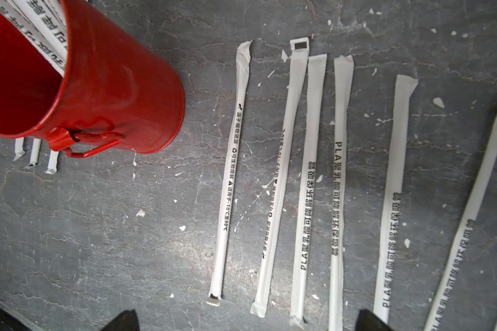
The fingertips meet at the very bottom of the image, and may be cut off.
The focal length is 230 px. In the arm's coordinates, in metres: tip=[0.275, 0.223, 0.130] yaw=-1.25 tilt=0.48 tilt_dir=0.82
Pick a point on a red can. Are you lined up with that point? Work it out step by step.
Red can: pixel (115, 103)
Going straight down, the gripper lands at: (281, 244)
Gap right in the picture ≈ -0.103 m
Gap up in the picture ≈ 0.102 m
Picture right, in the arm's axes = (cos(yaw), sin(yaw)) = (cos(-1.25), sin(-1.25)) = (0.315, -0.949)
Picture up, in the arm's axes = (-sin(yaw), cos(yaw)) = (0.949, 0.315)
Move = gap right × picture right + gap up × picture up = -0.103 × (0.315, -0.949) + 0.102 × (0.949, 0.315) = (0.064, 0.130) m
New position = tip + move = (0.275, 0.223) + (0.064, 0.130) = (0.339, 0.353) m
Distance to move = √(0.064² + 0.130²) = 0.145 m
Lined up (within 0.02 m)? 0.145 ≥ 0.02, so no
